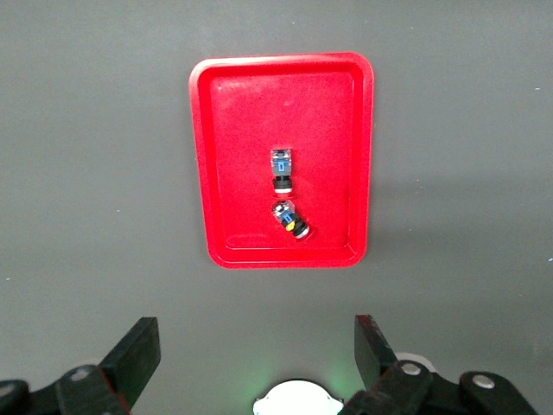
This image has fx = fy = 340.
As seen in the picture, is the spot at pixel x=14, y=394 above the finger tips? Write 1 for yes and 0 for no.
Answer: 0
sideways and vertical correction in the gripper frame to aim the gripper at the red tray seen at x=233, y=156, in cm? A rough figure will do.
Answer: 6 to the left, 12 up
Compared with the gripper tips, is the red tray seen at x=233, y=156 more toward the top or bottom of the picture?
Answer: top
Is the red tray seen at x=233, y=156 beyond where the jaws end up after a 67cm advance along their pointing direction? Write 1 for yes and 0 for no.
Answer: 0
